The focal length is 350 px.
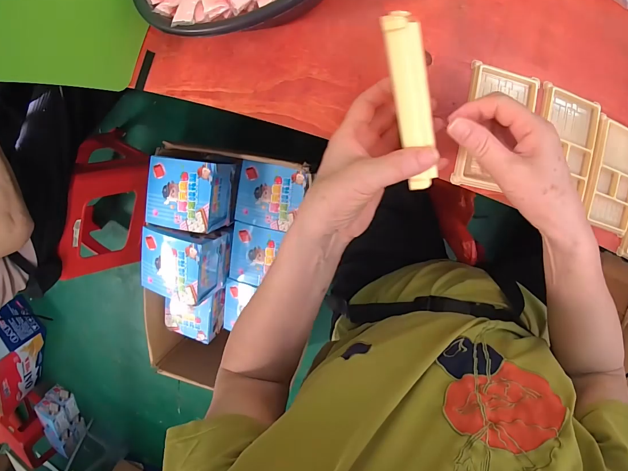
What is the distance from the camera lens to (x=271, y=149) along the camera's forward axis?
1131 millimetres

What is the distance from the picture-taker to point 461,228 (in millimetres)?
479

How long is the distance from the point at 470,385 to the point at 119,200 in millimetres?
1372

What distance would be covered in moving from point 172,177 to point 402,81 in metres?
0.580

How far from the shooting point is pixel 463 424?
19.7 cm

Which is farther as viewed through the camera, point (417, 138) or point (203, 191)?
point (203, 191)

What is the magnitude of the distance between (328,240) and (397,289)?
17.4 cm

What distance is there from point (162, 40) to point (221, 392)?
0.420 metres

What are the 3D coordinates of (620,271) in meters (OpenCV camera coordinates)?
(0.890, 0.107, 0.738)

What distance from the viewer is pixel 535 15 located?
0.929ft

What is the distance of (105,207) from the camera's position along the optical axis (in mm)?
1218

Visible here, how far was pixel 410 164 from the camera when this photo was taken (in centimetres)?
24.9

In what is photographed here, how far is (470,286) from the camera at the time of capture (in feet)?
1.247

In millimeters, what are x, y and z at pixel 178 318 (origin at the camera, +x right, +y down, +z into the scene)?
(-382, 221, 898)

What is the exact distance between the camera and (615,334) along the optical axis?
0.795ft

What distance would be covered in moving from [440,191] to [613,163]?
27.6 centimetres

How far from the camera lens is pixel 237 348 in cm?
34.9

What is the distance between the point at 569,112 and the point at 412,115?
0.229 meters

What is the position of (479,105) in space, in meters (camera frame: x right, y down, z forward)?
(0.122, -0.102, 0.232)
